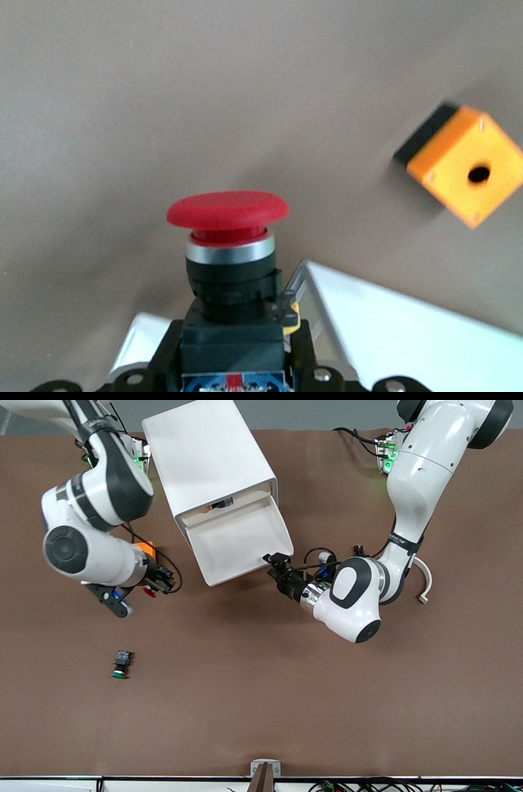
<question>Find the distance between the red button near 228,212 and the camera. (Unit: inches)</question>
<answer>5.2 inches</answer>
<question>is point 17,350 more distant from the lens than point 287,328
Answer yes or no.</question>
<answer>yes</answer>
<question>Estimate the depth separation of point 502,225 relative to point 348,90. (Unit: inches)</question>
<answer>3.3 inches</answer>
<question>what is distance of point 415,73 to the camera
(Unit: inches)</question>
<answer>14.8 inches</answer>
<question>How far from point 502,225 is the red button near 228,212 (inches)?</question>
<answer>16.9 inches</answer>
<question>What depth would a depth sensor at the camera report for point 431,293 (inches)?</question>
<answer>19.2 inches</answer>
